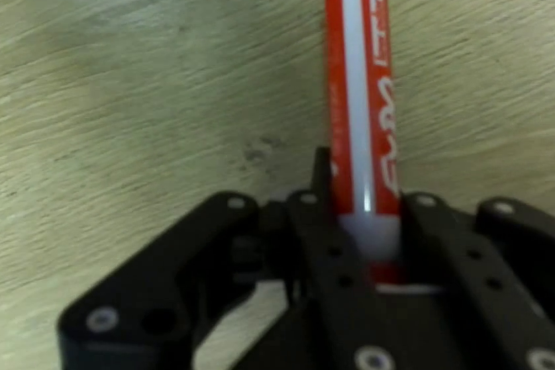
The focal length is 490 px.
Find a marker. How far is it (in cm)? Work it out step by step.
Position in the image: (365, 187)
Edge pixels: (328, 95), (393, 93)
Size in pixels = sqrt((393 - 328)^2 + (95 - 93)^2) = 65 px
Physical size: about 1.8 cm
Distance from the camera = focal length * physical size / size in pixels = 490 * 1.8 / 65 = 13.6 cm
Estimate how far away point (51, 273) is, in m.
0.225
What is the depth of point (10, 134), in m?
0.208
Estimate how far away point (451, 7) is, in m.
0.195
